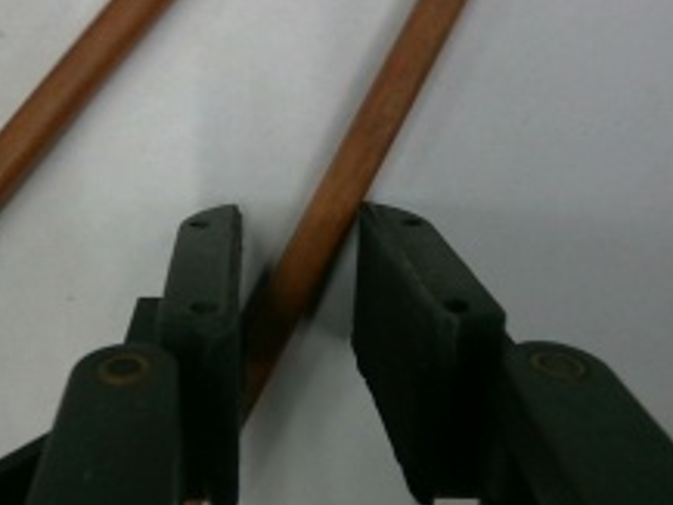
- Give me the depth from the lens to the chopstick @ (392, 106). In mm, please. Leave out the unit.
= 106
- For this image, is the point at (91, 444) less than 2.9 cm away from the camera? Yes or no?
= No.
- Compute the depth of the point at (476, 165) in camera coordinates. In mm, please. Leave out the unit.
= 109
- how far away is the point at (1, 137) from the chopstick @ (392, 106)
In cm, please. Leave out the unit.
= 6.2
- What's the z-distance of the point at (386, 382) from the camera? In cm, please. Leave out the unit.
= 8.7
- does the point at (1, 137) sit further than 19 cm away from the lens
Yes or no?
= No.
